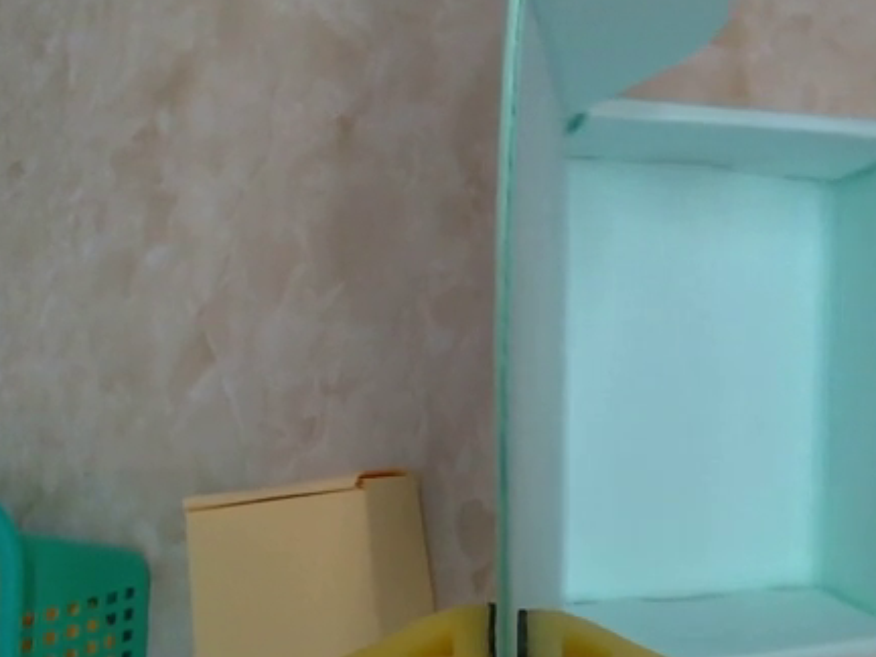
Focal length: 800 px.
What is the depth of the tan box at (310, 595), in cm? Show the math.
True size ≈ 10.8 cm
Edge pixels: (194, 612), (429, 578)
Apparent size = sqrt((429 - 194)^2 + (612 - 578)^2) = 237 px
Distance = focal length * true size / apparent size = 800 * 10.8 / 237 = 36.5 cm
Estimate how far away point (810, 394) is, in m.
0.26
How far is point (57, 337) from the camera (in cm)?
47.9
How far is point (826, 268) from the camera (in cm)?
25.8
